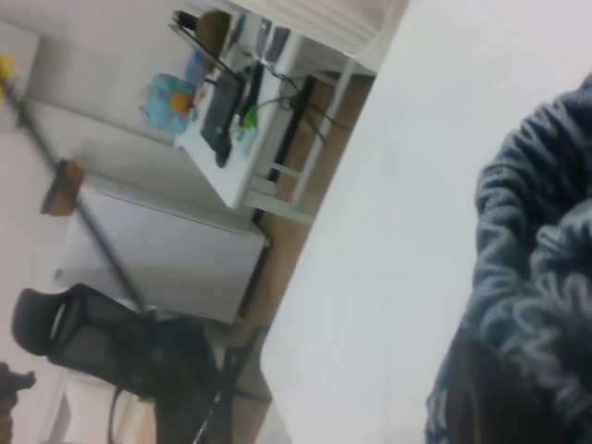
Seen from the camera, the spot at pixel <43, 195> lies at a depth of 2.79m.
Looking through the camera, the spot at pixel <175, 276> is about 2.95m away.
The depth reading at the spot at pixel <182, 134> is 2.37m.
